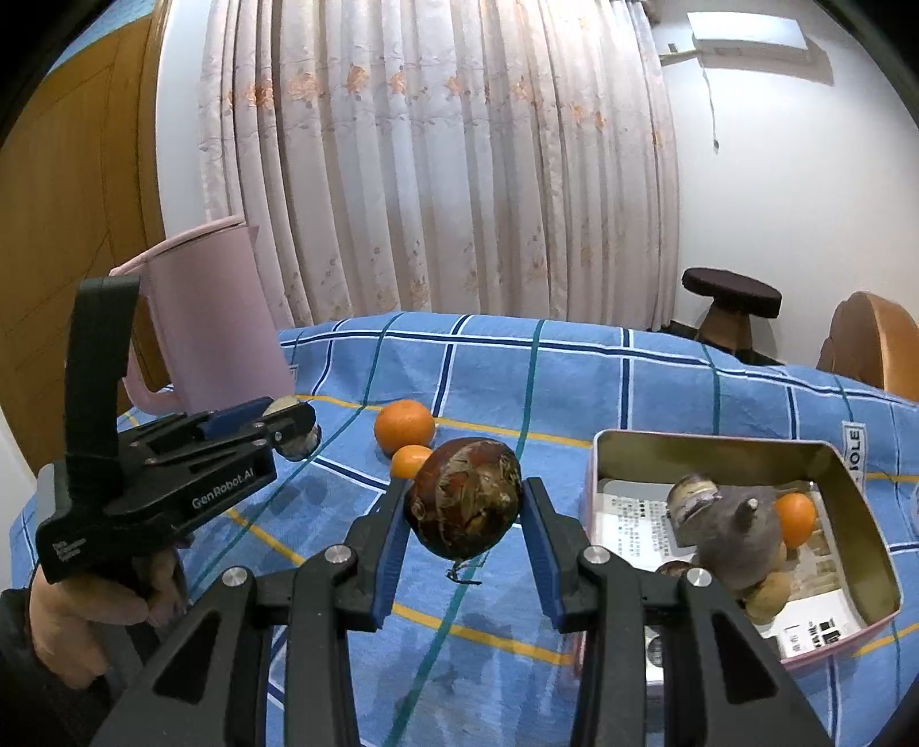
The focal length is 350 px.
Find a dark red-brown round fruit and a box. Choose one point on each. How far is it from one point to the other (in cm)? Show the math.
Dark red-brown round fruit: pixel (464, 496), depth ≈ 10.0 cm
Box: pixel (643, 468), depth ≈ 20.8 cm
Offset in the image plane ≈ 12.0 cm
Depth offset = 20.8 - 10.0 = 10.8 cm
Distance = √(offset in the image plane² + depth offset²) = √(12.0² + 10.8²) = 16.1 cm
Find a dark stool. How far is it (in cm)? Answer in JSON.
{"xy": [738, 296], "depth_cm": 131.1}
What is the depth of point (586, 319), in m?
1.604
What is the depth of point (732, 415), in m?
0.213
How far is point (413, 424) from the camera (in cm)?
26.0
